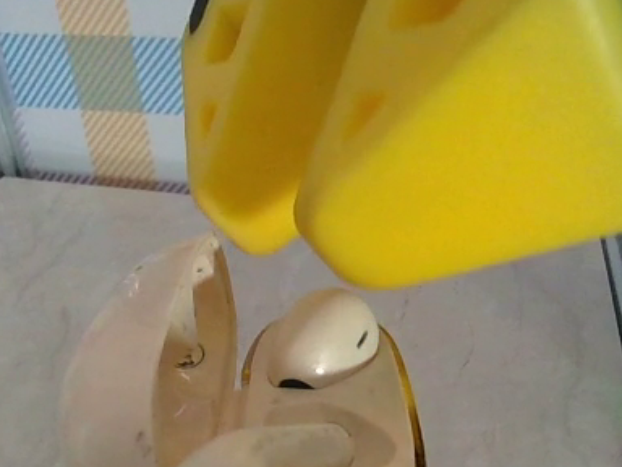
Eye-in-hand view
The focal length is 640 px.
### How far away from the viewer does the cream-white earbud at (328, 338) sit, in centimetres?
Approximately 8.5 cm.

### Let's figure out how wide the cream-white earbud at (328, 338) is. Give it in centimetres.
Looks like 1.4 cm.

